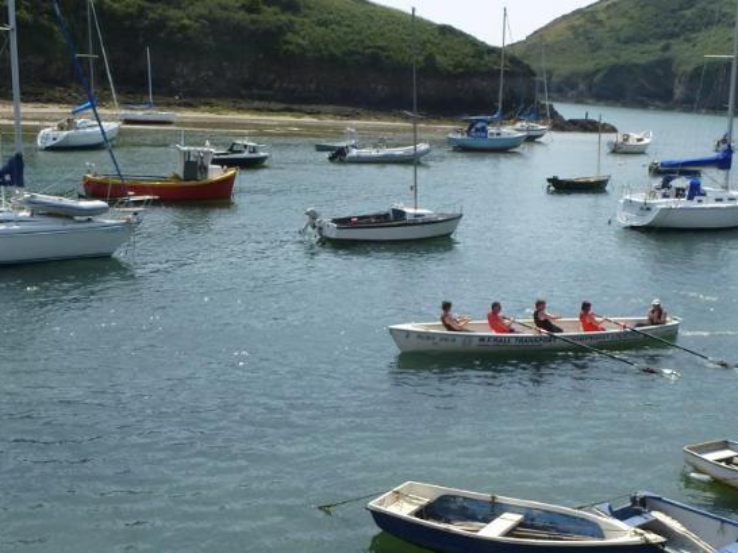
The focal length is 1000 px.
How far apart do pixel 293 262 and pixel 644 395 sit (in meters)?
22.3

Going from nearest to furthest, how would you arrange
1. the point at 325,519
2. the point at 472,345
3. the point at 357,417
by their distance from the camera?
1. the point at 325,519
2. the point at 357,417
3. the point at 472,345

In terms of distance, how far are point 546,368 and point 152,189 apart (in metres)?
37.2

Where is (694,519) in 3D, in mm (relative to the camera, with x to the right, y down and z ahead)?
(6468, 4840, 19142)

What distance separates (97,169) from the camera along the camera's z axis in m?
77.0

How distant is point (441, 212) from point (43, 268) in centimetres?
2150

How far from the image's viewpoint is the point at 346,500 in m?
21.7

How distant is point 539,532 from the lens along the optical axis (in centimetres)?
1897

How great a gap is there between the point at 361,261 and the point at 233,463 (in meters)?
25.6

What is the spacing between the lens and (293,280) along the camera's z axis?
145 feet

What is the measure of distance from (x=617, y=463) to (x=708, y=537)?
525 cm

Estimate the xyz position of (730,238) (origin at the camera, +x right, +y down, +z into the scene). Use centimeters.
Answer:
(2148, -224, 5775)

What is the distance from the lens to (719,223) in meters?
59.2

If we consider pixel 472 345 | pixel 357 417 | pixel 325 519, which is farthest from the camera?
pixel 472 345

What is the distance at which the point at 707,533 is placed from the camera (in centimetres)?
1894

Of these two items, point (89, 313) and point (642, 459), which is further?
point (89, 313)

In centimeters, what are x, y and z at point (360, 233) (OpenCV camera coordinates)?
(-36, -218, 5173)

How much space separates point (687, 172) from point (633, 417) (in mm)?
45527

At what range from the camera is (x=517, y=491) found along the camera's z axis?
22.2 meters

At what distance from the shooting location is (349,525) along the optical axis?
20609mm

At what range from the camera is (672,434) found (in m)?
26.1

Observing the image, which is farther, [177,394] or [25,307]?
[25,307]
